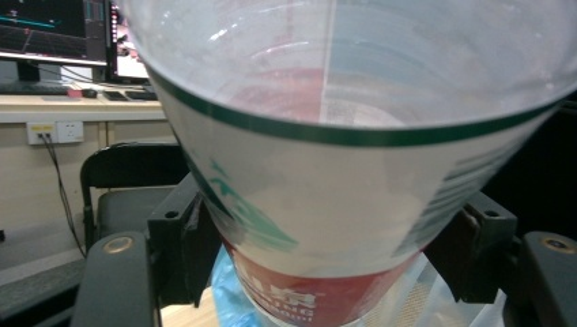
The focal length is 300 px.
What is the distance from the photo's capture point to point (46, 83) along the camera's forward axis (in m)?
1.30

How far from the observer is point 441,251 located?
86 mm

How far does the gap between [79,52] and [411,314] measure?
1683 mm

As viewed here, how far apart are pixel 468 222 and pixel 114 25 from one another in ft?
5.63

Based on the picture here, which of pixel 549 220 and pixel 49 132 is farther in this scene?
pixel 49 132

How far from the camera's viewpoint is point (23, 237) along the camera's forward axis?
1.41 meters

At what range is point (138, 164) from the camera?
0.84 metres

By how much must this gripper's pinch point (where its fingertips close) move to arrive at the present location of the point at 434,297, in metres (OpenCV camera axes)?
(0.146, 0.137, 0.199)

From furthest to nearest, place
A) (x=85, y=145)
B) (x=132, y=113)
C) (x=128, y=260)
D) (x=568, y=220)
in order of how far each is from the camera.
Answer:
(x=132, y=113)
(x=85, y=145)
(x=568, y=220)
(x=128, y=260)

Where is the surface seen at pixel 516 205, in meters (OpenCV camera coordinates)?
(0.811, 0.149, 1.033)

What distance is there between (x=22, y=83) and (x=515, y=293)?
1695 millimetres

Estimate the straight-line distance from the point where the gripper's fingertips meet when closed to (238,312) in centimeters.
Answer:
15.2

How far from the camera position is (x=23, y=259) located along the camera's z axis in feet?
4.22

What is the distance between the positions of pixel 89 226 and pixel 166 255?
1.04m

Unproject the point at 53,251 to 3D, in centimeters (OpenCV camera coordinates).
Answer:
(-108.7, 41.2, 135.9)

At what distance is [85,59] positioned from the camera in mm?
1399

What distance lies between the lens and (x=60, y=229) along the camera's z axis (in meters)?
1.50

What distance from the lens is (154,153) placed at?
0.83m

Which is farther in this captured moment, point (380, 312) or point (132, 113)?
point (132, 113)

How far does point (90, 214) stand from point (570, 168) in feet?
4.99

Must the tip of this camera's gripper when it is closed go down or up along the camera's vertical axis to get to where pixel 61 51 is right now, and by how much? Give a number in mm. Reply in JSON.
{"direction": "up", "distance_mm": 516}

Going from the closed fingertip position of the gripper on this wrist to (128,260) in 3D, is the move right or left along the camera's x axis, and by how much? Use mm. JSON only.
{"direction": "left", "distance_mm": 43}

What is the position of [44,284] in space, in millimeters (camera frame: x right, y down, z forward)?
(-987, 492, 1186)

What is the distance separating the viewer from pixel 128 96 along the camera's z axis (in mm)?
1421

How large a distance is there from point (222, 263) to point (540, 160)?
3.830 feet

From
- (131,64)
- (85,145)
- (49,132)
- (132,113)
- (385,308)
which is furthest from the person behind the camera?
(131,64)

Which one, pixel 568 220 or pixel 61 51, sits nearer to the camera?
pixel 568 220
